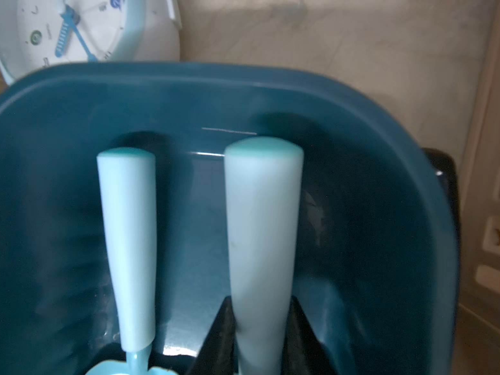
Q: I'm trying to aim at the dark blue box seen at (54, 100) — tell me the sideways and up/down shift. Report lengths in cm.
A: 7.5 cm left / 8.0 cm up
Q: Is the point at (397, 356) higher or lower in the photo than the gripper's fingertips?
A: lower
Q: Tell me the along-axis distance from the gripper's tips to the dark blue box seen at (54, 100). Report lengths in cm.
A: 2.0 cm
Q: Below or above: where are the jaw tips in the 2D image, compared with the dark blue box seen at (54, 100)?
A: below
